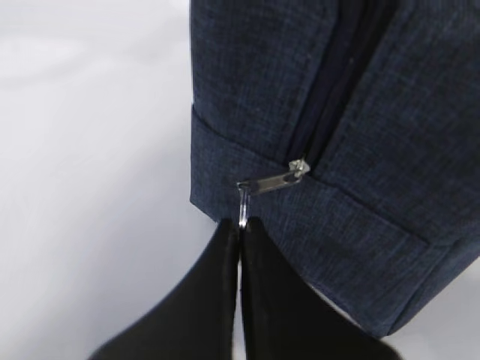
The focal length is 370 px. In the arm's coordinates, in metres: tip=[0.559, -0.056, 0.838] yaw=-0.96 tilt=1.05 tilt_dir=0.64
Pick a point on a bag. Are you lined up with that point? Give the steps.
Bag: at (359, 134)
Going straight down, the gripper lands at: (244, 311)
Error right in the picture ≈ 0.034 m
Error up in the picture ≈ 0.014 m
Picture right, in the arm's axes = (cos(yaw), sin(yaw)) = (cos(-0.96), sin(-0.96)) = (0.574, -0.819)
Picture up, in the arm's axes = (-sin(yaw), cos(yaw)) = (0.819, 0.574)
Move = error right × picture right + error up × picture up = 0.034 × (0.574, -0.819) + 0.014 × (0.819, 0.574) = (0.031, -0.020) m
Target = tip + move = (0.559, -0.056) + (0.031, -0.020) = (0.590, -0.076) m
Distance to move = √(0.031² + (-0.020)²) = 0.037 m
Lined up (within 0.02 m)? 0.037 ≥ 0.02, so no
